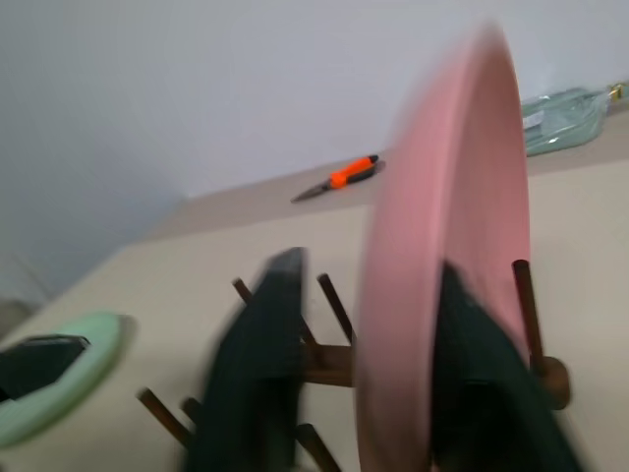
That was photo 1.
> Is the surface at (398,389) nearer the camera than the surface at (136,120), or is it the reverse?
surface at (398,389)
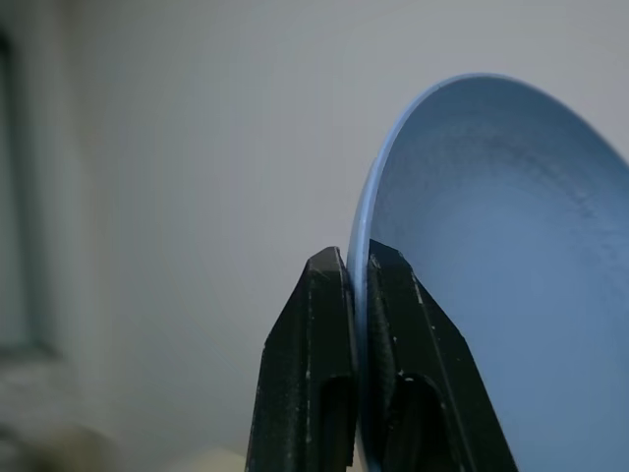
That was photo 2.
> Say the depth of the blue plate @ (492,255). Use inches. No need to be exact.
6
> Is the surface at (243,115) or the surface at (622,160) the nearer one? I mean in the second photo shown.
surface at (622,160)
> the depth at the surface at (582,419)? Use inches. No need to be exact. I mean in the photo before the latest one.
8
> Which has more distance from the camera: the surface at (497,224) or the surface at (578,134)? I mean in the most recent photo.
surface at (578,134)
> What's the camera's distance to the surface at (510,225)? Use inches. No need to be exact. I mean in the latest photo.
6
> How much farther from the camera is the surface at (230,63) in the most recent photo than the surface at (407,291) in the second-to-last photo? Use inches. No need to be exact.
30
